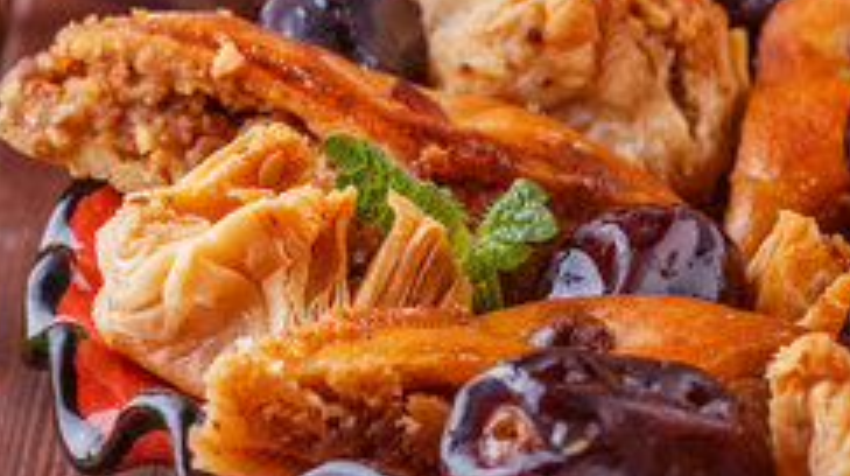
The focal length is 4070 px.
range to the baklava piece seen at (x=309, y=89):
0.56 m.
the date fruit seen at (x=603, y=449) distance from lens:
0.49 m.
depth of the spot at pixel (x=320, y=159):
0.55 m.
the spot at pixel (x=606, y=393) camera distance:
0.49 m.
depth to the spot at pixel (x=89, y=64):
0.56 m.
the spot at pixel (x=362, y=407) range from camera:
0.50 m.
